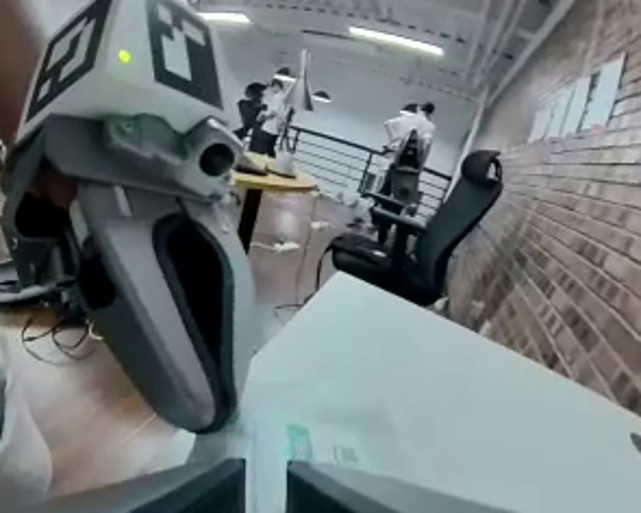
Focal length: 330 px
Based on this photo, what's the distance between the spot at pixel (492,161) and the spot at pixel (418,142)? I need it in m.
2.448 metres
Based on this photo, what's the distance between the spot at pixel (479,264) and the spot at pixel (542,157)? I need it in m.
0.754 metres
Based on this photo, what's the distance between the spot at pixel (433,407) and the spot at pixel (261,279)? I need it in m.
1.805 metres
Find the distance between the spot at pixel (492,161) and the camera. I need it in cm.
138.6 centimetres
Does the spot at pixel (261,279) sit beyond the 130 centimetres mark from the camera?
yes
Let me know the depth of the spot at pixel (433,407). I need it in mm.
267 millimetres
